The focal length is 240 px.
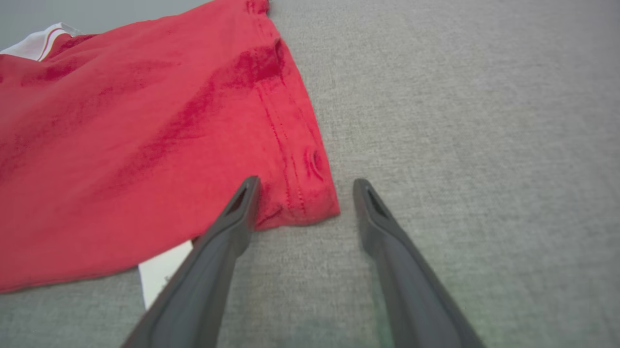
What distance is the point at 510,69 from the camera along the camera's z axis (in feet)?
0.440

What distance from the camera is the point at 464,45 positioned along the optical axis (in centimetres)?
15.3

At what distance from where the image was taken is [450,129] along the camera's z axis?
0.377ft

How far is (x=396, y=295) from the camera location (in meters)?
0.063

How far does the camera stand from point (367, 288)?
0.271ft

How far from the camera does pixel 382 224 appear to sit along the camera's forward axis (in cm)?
7.9

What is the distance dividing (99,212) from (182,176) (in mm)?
43

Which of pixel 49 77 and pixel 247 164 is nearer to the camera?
pixel 247 164

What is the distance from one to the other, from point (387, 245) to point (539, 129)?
103 mm

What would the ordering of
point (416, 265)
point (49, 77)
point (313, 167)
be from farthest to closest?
point (49, 77), point (313, 167), point (416, 265)

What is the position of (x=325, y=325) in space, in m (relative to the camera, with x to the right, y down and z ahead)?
(0.006, 0.052, 0.079)

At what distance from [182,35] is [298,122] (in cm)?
16.4

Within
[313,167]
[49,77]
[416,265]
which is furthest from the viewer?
[49,77]

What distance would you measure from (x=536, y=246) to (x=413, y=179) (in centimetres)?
4.9

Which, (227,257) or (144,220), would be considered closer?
(227,257)

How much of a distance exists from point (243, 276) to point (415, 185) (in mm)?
80

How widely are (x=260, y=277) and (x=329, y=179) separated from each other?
4.8 cm

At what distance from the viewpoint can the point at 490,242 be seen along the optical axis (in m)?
0.085

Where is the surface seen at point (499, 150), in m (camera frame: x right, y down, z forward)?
(0.088, -0.010, 0.105)

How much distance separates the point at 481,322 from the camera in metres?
0.073

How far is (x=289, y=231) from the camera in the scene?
0.317 feet

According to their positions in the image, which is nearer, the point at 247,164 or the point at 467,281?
the point at 467,281

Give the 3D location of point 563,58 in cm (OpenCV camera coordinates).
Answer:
(15.8, -7.1, 13.5)
